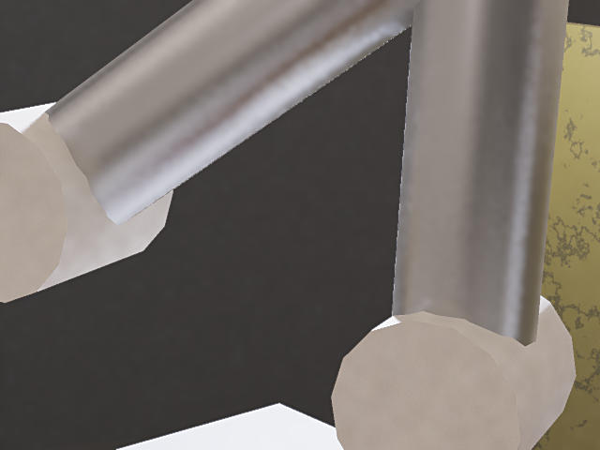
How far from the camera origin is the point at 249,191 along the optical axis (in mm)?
3375

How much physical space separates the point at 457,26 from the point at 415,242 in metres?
0.112

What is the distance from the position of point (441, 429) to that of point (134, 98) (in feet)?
0.770

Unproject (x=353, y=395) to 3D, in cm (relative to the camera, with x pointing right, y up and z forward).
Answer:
(2.8, -8.8, 71.2)

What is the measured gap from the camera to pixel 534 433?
71.3cm

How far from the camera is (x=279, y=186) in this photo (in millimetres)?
3402

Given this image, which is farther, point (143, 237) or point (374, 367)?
point (143, 237)

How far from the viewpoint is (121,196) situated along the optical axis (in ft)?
2.471

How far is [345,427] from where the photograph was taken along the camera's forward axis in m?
0.718

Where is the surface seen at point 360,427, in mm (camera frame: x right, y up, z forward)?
(31, -105, 714)

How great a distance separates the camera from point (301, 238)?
3459 mm

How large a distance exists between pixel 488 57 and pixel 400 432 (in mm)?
195

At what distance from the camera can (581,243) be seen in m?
1.261

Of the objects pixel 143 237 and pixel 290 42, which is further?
pixel 143 237

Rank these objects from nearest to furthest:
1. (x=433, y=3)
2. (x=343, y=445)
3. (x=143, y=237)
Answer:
1. (x=433, y=3)
2. (x=343, y=445)
3. (x=143, y=237)

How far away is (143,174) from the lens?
0.744 meters

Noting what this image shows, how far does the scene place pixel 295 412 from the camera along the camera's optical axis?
1131 mm

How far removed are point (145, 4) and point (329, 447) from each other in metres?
2.240

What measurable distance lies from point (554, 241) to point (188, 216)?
2.107m

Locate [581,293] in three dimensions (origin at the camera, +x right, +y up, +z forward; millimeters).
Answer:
(259, -63, 1268)

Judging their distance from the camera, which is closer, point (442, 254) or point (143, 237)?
point (442, 254)

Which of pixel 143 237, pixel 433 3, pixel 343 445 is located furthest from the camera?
pixel 143 237

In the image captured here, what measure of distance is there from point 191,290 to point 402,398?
8.847ft
